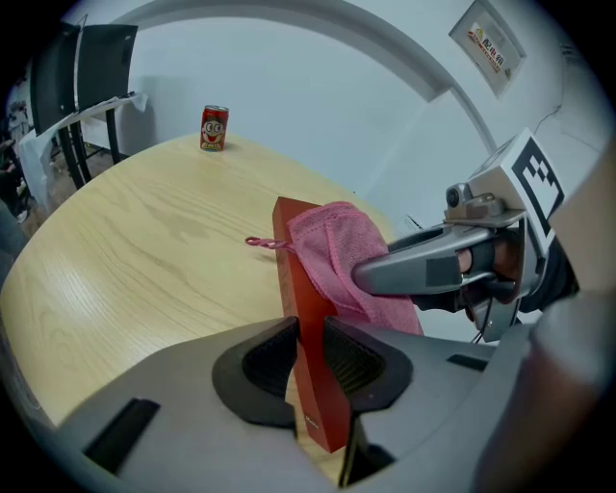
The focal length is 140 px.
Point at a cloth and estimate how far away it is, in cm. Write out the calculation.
Position in the image: (334, 237)
Endpoints: (325, 298), (377, 231)
Size in the image = √((377 - 325)² + (298 - 231)²) = 85 px
Actual size ≈ 7.0 cm
Distance = focal length · actual size / size in the image = 140 · 7.0 / 85 = 11.5 cm
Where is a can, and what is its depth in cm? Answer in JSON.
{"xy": [208, 138], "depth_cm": 21.3}
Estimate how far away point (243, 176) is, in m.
0.231
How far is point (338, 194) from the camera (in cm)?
35.2
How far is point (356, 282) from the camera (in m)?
0.109
